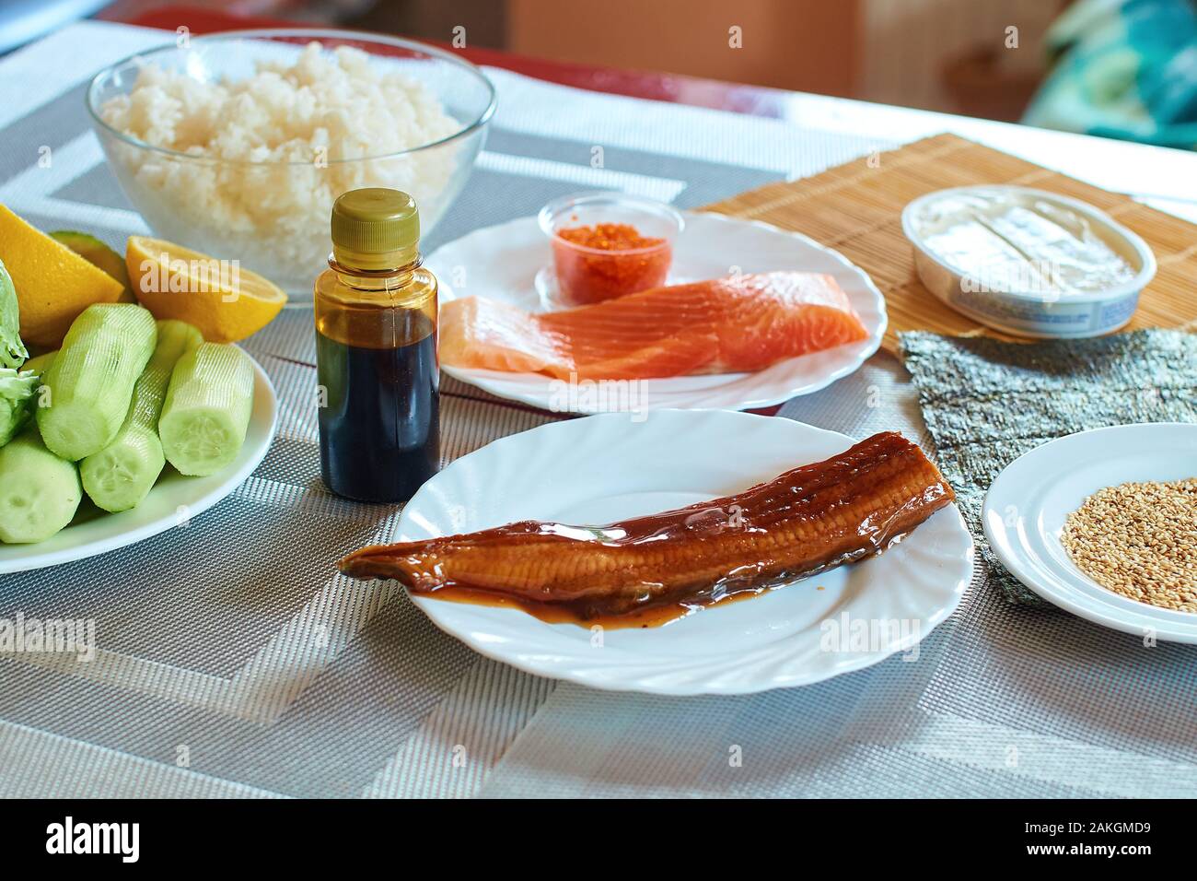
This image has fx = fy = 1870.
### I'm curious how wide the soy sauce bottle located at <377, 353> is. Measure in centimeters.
4.2 centimetres.

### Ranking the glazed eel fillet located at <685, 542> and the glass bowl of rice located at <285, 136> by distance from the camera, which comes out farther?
The glass bowl of rice.

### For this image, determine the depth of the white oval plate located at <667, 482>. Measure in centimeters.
69.1 centimetres.

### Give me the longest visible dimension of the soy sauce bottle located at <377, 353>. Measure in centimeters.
11.2 centimetres.

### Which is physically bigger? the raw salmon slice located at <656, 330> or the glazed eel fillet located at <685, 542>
The glazed eel fillet.

